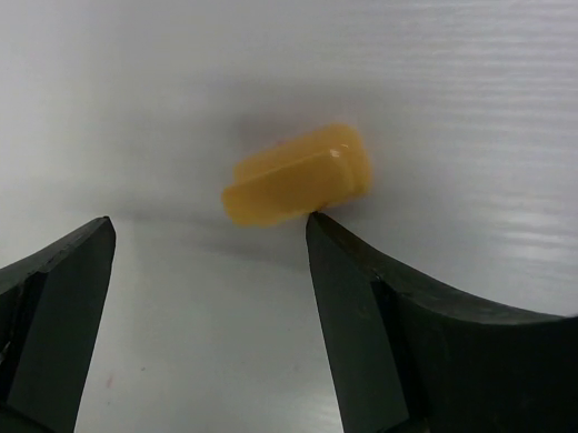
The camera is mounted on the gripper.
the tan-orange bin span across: 2.4 centimeters
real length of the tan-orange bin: 4.9 centimeters
